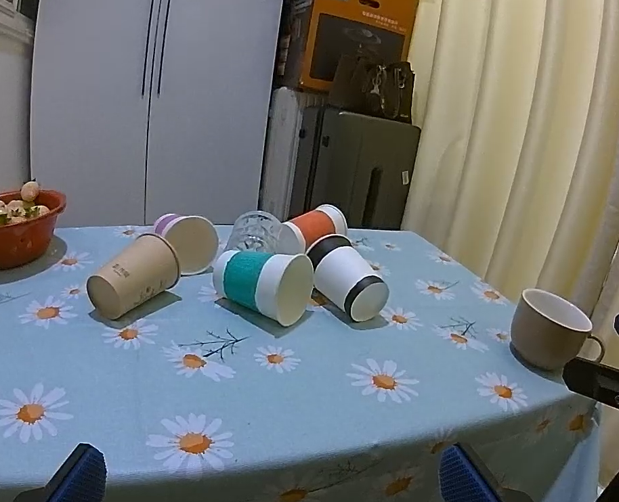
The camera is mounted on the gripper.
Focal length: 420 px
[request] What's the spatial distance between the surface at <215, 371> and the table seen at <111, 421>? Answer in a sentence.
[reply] The straight-line distance between the surface at <215, 371> and the table seen at <111, 421> is 10.3 cm.
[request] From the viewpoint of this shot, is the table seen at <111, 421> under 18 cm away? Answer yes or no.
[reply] No
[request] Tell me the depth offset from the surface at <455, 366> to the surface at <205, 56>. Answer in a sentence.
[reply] The surface at <205, 56> is farther from the camera than the surface at <455, 366> by 113.8 cm.
